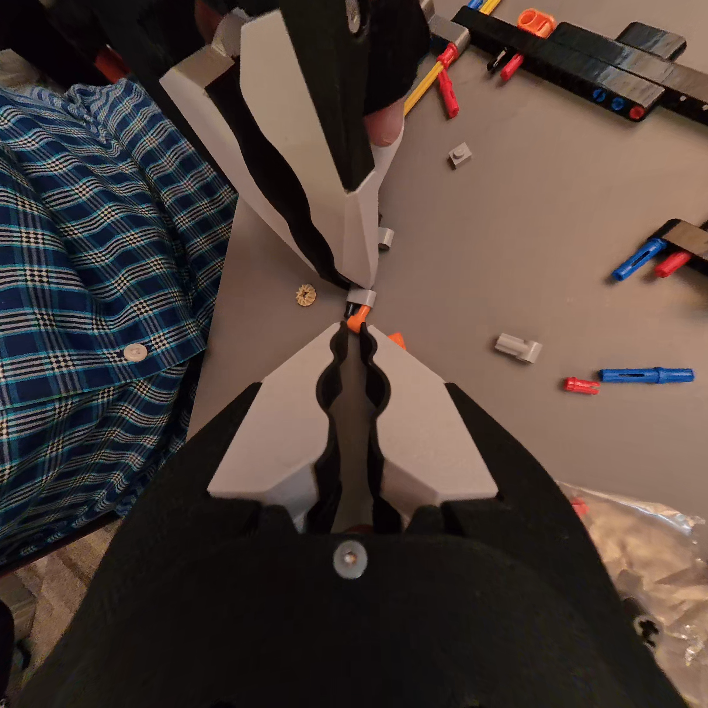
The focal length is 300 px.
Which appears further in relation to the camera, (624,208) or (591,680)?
(624,208)

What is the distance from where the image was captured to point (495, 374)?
128mm

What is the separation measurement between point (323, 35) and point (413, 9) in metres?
0.033

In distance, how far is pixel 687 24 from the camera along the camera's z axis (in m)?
0.111

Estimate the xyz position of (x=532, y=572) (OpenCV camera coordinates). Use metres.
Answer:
(0.029, 0.035, 0.048)

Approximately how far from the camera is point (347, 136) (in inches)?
3.06

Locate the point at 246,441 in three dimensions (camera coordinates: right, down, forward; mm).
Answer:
(-27, 22, 75)

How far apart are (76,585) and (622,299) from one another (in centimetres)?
231.0

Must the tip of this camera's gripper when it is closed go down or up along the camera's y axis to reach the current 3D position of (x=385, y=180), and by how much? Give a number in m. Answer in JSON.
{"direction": "up", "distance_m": 0.078}

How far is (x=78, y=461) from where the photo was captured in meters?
0.170

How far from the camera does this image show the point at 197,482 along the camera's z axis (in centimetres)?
6.5

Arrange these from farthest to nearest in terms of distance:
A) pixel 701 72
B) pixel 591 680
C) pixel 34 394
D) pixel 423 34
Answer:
pixel 34 394, pixel 701 72, pixel 423 34, pixel 591 680

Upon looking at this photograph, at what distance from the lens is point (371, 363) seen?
0.339 ft

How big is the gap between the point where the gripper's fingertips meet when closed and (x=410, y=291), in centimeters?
3.2

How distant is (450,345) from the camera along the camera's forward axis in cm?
13.7

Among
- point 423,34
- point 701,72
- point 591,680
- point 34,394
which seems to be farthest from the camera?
point 34,394

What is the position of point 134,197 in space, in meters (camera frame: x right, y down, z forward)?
(-0.142, -0.101, 0.192)

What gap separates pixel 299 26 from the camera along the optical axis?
6.2cm

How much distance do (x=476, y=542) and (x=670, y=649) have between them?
110 mm

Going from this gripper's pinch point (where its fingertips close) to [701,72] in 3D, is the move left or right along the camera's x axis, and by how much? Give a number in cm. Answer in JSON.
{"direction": "right", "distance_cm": 12.0}

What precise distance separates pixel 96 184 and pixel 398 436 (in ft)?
0.737

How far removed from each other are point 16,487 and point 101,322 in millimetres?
83

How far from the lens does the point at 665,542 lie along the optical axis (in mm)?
100

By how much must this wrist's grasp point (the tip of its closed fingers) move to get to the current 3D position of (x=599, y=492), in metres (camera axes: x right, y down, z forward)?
(0.089, 0.066, -0.043)

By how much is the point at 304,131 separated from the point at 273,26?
20 mm

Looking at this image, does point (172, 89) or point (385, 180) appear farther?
point (385, 180)
